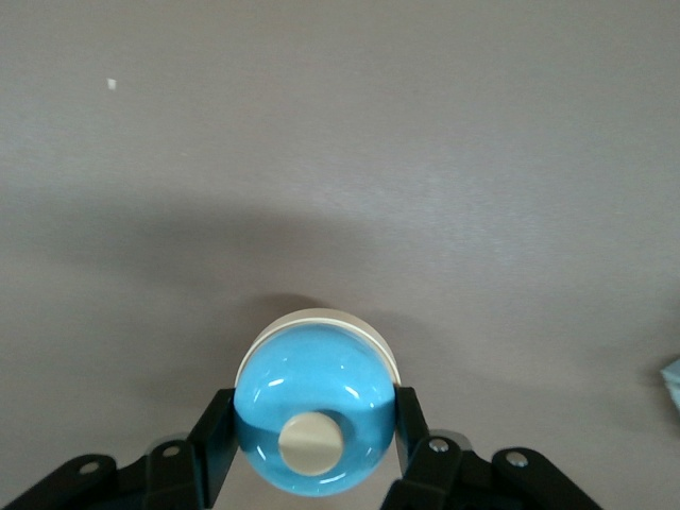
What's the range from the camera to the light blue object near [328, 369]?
131 mm
